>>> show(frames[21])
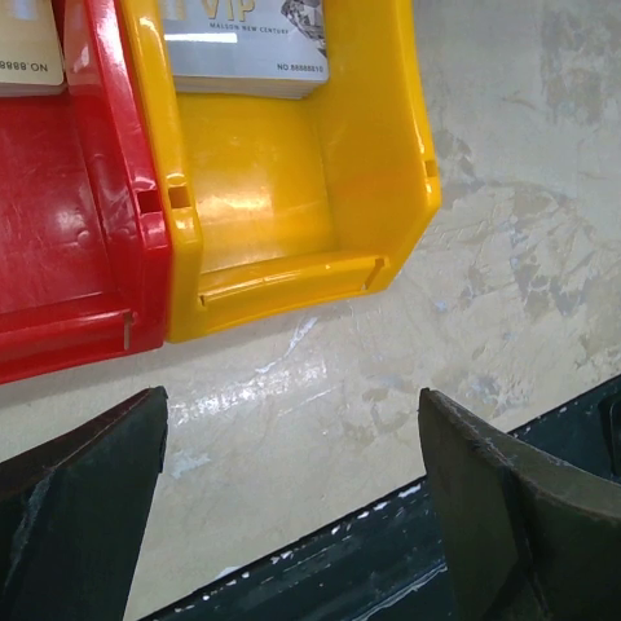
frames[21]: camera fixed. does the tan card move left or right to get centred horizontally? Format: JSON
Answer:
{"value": "right"}
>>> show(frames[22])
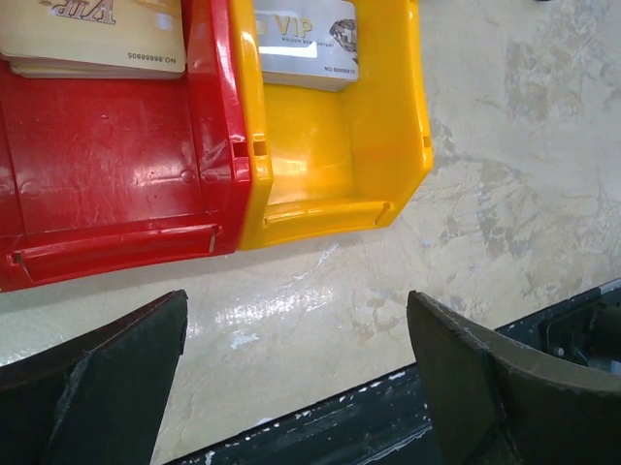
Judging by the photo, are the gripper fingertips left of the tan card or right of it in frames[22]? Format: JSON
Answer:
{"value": "right"}
